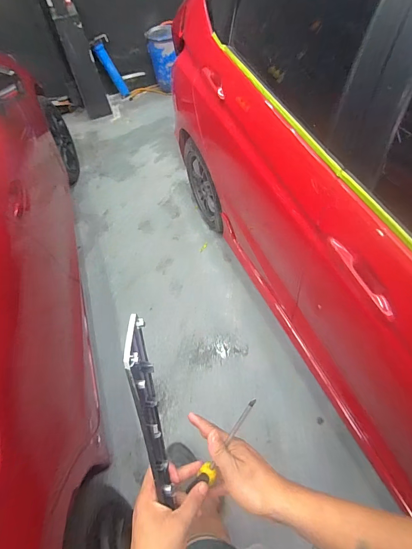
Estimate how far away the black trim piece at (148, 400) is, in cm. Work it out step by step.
Edges: (130, 315), (164, 505)
Physical span ~ 26.2 cm
Span in pixels = sqrt((164 - 130)**2 + (505 - 315)**2) = 193 px
Focal length ~ 300 px
Depth = focal length * physical span / span in pixels = 300 * 26.2 / 193 = 40.7 cm
